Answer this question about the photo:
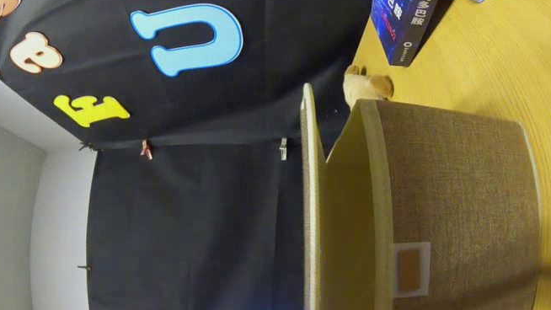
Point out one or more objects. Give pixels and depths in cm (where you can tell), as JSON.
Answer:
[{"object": "blue book", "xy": [405, 0]}, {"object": "small square tag", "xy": [410, 269], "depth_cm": 14.8}, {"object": "wooden table", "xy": [493, 50]}, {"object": "storage box", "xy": [458, 234], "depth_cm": 15.5}, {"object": "small tan stuffed toy", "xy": [367, 84], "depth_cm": 55.7}]

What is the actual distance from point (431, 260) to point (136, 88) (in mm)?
1114

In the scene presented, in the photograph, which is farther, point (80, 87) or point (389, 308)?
point (80, 87)

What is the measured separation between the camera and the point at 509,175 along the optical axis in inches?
6.75

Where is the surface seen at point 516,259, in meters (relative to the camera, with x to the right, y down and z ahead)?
(0.198, 0.080, 0.145)

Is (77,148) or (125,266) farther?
(77,148)

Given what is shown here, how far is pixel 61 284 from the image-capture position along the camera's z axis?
1.048m

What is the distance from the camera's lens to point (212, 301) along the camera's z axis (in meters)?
0.949

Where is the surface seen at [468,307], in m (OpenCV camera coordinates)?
(0.143, 0.115, 0.134)

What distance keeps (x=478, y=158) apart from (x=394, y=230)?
0.103m

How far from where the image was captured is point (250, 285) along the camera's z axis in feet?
3.200

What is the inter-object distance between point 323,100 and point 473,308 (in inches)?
41.45

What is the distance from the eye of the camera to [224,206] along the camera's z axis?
114.6 cm

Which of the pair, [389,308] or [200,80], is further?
[200,80]

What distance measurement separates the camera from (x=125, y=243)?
109.5 cm

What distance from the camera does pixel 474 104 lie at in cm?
27.4

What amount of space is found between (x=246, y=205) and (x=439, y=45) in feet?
3.256

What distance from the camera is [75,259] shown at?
1.114m
